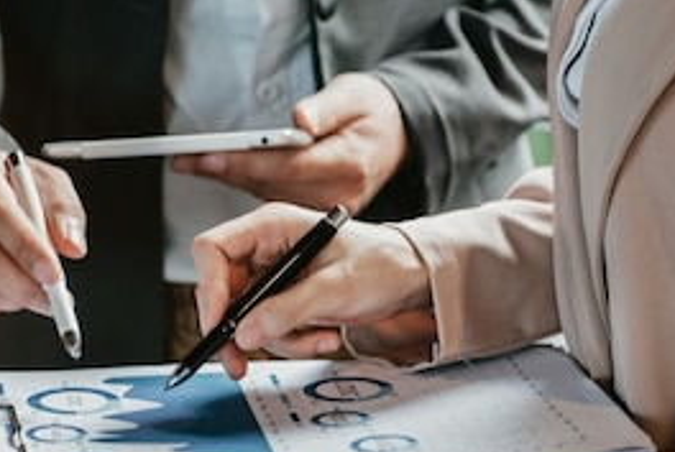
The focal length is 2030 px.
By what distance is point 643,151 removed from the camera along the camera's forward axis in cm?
104

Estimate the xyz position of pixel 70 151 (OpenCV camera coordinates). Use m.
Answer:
(-0.24, -0.07, 1.85)

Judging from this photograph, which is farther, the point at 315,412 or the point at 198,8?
the point at 198,8

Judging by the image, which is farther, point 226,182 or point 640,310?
point 226,182

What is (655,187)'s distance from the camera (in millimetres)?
1040

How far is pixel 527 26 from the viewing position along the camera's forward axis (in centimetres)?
182

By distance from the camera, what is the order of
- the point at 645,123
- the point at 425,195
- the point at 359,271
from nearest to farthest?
the point at 645,123
the point at 359,271
the point at 425,195

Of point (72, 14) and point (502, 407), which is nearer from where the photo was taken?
point (502, 407)

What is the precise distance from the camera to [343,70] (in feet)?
5.96

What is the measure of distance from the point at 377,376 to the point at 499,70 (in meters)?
0.63

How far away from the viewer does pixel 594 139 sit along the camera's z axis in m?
1.08

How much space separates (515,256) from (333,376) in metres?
0.16

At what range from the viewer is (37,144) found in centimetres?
193

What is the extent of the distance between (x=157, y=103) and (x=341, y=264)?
0.65m

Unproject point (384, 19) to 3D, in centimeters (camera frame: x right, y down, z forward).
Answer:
(4, -19, 183)

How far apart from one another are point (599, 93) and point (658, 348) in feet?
0.46

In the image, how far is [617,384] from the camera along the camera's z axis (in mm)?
1124

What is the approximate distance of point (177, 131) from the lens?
1.87 metres

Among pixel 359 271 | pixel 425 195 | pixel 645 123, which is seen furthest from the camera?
pixel 425 195

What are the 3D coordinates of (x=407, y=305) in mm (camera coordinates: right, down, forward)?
(45, 51, 1295)

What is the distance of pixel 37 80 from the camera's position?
6.43 ft

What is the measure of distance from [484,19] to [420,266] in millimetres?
588
